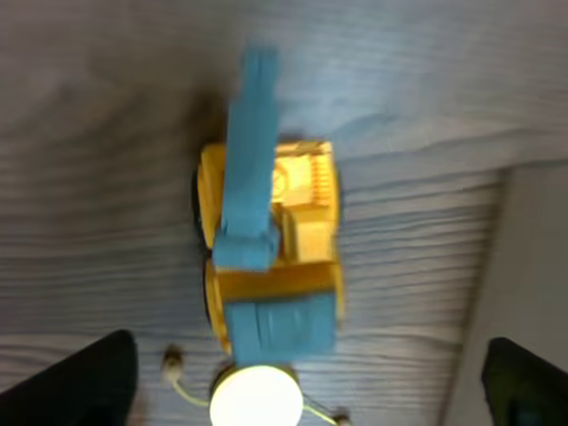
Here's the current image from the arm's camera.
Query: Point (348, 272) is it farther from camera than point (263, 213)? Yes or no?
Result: Yes.
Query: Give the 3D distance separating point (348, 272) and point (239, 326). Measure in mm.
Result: 88 millimetres.
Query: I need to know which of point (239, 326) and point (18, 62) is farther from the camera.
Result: Point (18, 62).
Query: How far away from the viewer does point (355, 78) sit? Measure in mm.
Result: 187 millimetres.
